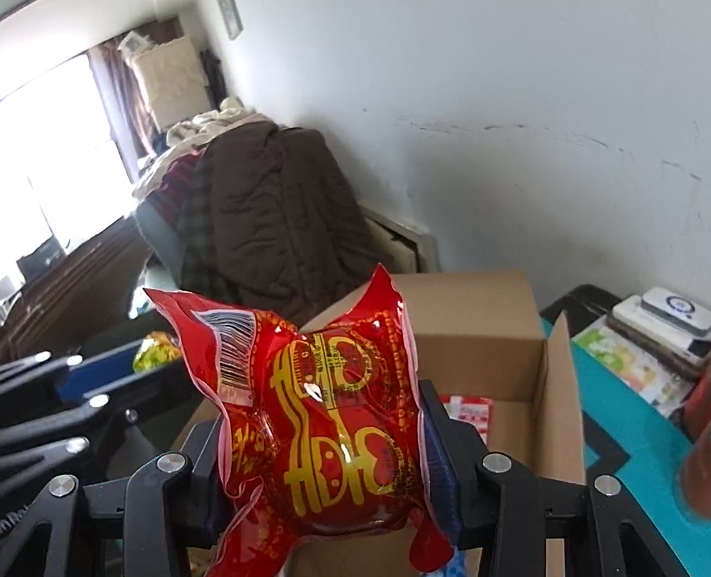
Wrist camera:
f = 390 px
Input: What is the depth value of the puffy red snack packet at x=323, y=440? In cm, please.
Output: 9.2 cm
Input: Which is further into the scene, the point at x=95, y=157 or the point at x=145, y=184?
Output: The point at x=95, y=157
Input: Which object, the point at x=634, y=290 or the point at x=403, y=438, has more distance to the camera?
Output: The point at x=634, y=290
Input: Depth check: is the point at x=133, y=335 in front of the point at x=471, y=88 from the camera's point of view?
Output: No
